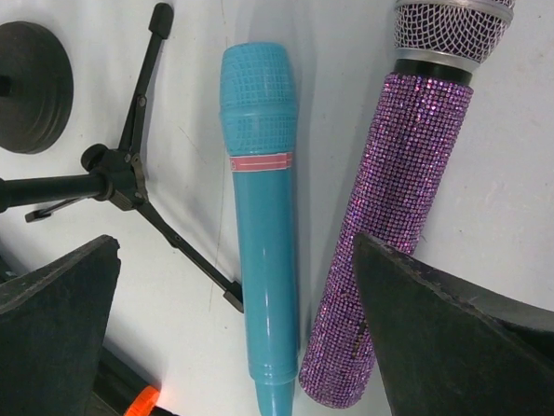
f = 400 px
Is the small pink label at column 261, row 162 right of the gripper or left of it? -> Right.
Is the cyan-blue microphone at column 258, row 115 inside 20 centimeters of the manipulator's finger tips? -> Yep.
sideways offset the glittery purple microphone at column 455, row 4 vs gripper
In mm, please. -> 93 millimeters right.
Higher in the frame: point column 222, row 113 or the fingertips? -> Point column 222, row 113.
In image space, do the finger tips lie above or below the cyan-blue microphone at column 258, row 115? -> Below.
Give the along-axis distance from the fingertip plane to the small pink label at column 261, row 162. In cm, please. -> 7.4 centimeters.
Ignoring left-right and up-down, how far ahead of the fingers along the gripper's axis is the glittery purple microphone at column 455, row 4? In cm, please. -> 8.7 centimeters.
